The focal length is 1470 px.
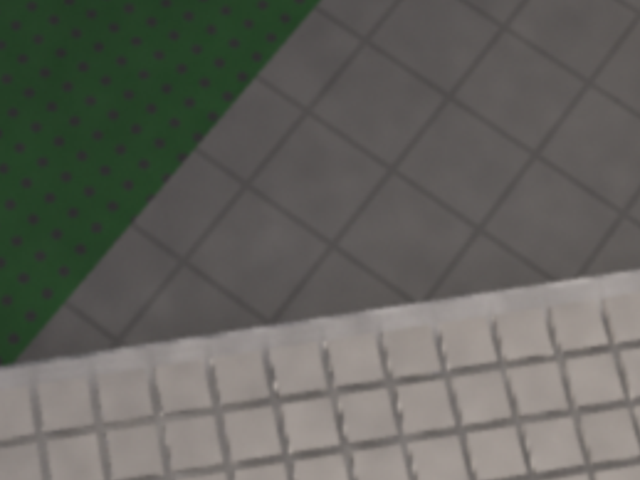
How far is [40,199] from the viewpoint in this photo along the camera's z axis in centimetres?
50.3

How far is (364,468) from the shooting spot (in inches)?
18.31

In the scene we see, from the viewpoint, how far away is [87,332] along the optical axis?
486 millimetres

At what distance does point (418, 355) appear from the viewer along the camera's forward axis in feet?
1.585
